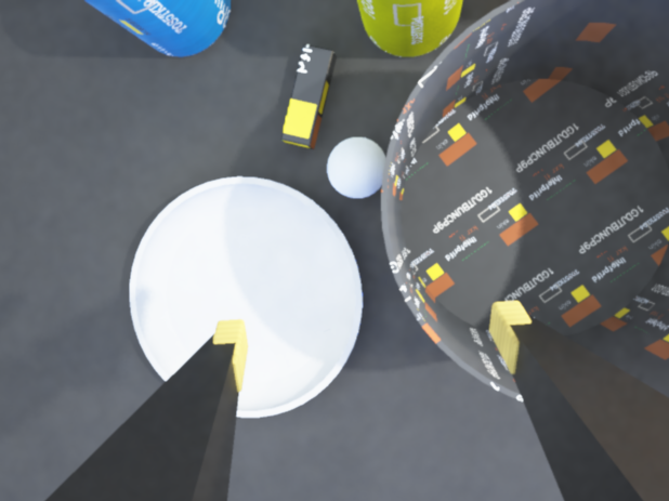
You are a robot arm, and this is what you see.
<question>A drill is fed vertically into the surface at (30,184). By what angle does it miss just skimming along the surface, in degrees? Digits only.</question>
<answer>90</answer>
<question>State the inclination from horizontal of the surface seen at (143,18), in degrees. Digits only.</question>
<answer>90</answer>
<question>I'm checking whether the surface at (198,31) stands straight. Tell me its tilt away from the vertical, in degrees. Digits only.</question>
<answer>0</answer>
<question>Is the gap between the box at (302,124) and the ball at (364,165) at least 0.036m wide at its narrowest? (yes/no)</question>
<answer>no</answer>
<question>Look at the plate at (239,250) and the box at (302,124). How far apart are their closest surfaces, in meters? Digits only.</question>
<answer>0.029</answer>
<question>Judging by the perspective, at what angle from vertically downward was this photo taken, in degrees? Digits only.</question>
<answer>9</answer>
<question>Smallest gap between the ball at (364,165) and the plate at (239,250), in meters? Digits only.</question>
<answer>0.016</answer>
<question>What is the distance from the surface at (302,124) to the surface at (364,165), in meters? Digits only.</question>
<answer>0.058</answer>
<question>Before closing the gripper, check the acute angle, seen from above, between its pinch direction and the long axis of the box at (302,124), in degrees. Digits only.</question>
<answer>72</answer>
